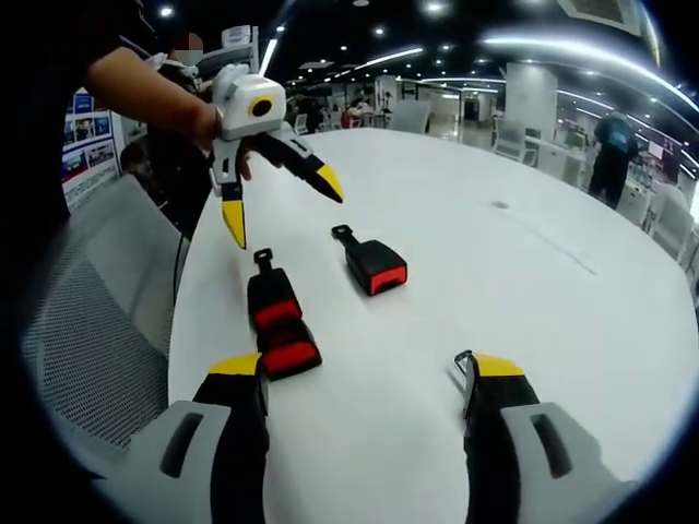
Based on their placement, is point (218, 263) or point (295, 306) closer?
point (295, 306)

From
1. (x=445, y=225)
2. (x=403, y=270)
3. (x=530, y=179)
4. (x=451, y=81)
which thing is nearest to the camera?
(x=403, y=270)

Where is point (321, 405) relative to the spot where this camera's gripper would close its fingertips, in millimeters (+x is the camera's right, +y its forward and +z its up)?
(-31, 25, -50)

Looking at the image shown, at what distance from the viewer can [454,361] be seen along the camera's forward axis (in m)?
0.17

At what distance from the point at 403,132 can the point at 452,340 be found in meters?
1.37

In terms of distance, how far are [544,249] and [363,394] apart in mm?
351

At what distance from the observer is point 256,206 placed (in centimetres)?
47.8

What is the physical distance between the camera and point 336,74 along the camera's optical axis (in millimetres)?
4782

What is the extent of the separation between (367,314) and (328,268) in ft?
0.29

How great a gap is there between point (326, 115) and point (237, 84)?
5035 millimetres

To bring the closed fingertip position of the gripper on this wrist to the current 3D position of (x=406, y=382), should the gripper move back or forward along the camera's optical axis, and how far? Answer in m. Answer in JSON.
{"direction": "forward", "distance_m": 0.037}

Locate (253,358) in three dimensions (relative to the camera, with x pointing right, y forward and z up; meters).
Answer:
(-0.048, 0.093, -0.046)

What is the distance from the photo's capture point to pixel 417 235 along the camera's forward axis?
0.34m

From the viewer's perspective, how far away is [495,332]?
18.8 centimetres

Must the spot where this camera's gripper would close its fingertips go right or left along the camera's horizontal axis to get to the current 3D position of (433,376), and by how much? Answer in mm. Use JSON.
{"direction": "right", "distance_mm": 58}

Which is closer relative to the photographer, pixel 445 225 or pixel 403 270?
pixel 403 270

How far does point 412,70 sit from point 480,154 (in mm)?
5924

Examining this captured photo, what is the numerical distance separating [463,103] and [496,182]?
17.839ft

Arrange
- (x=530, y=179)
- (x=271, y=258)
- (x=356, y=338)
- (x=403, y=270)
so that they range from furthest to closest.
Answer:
(x=530, y=179) > (x=271, y=258) > (x=403, y=270) > (x=356, y=338)

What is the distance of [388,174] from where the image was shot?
59.2 centimetres

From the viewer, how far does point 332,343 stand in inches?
7.82

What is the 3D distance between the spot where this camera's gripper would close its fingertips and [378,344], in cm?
7.2

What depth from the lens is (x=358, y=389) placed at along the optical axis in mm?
161

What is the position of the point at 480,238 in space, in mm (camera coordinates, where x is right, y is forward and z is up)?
(190, 322, 32)

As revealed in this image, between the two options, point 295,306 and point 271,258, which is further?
point 271,258

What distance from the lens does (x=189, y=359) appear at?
17.5 centimetres

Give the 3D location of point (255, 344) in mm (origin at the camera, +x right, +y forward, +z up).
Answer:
(-98, 197, -82)
